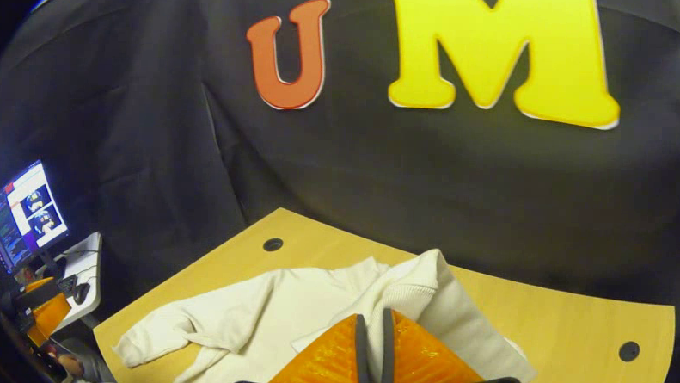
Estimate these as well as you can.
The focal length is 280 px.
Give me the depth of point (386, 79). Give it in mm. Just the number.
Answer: 455
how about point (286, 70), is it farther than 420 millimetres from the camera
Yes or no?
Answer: yes
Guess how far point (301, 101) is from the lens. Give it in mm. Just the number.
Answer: 626
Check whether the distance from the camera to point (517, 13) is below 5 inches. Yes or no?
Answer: no
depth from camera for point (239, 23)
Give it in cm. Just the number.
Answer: 63.9
